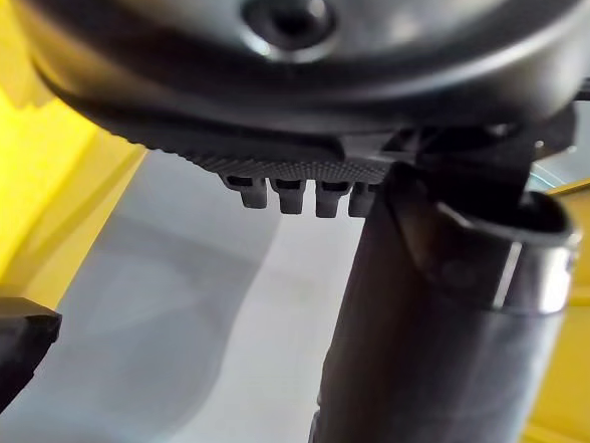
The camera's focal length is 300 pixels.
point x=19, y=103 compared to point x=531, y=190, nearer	point x=531, y=190
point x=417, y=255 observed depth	4.6 cm
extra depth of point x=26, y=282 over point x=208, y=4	27.8 cm
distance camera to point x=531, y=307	3.9 cm
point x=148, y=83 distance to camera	5.0 cm
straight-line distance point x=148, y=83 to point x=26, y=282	37.9 cm
